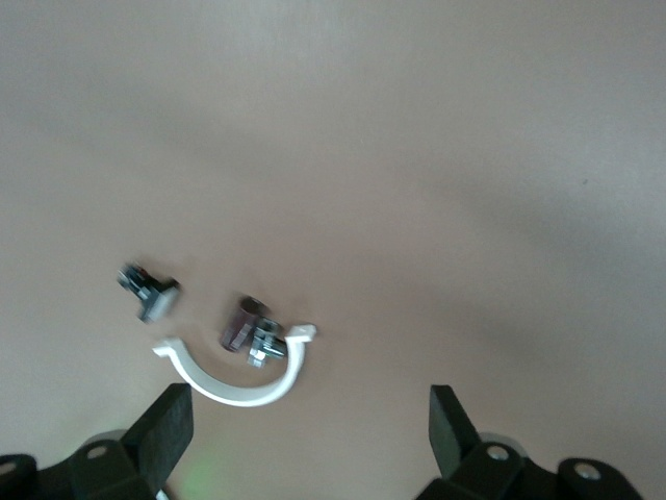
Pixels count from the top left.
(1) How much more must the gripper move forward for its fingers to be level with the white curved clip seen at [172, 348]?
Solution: 31.2cm
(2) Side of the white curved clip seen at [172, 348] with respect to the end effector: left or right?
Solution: left
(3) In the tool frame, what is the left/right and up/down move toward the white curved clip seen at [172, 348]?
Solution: left by 18.7cm; down by 7.8cm
